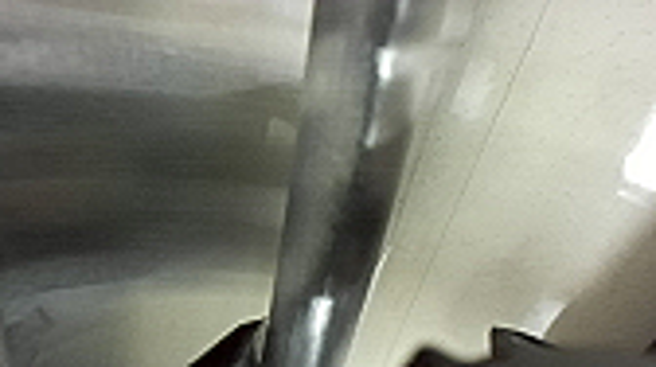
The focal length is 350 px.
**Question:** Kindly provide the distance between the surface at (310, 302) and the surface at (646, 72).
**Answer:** 0.870 meters

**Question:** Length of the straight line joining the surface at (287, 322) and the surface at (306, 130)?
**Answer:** 0.054 meters

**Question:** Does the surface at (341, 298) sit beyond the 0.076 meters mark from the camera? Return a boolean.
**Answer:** true

